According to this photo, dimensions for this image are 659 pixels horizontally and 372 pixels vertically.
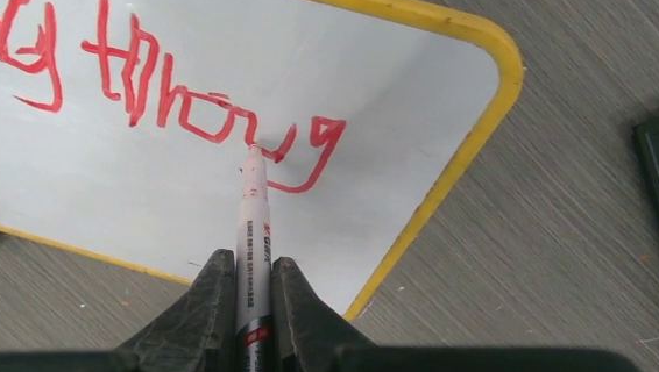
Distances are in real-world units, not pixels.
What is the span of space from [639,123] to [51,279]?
0.371 m

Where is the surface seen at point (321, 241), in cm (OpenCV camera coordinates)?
(-0.4, 2.6, 23.3)

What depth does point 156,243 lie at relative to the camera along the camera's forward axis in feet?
0.855

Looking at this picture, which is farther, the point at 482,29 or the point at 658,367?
the point at 658,367

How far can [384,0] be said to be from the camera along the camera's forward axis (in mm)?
136

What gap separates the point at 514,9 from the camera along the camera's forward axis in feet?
1.031

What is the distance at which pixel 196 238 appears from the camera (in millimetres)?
250

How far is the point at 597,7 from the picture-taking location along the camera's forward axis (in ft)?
1.038

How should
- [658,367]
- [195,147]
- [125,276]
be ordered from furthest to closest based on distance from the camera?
[658,367], [125,276], [195,147]

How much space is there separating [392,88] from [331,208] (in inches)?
2.74

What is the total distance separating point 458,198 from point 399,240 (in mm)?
116

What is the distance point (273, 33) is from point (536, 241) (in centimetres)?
24.6

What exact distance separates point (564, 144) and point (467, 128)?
0.186 metres

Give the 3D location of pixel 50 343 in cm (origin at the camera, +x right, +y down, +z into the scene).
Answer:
(-19.3, 11.0, 32.3)

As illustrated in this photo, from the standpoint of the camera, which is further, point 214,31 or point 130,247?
point 130,247

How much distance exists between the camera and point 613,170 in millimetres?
328

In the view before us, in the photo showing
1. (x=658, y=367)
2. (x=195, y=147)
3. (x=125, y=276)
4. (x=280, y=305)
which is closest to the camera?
(x=280, y=305)

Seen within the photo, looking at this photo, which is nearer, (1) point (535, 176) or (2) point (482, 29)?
(2) point (482, 29)

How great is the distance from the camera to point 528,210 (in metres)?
0.328

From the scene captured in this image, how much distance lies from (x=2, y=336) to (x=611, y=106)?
42.0cm

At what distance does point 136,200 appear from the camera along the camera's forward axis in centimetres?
22.9

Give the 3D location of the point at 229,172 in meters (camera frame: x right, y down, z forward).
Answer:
(-0.041, -0.005, 0.202)

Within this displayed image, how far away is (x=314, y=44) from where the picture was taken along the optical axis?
5.85 inches
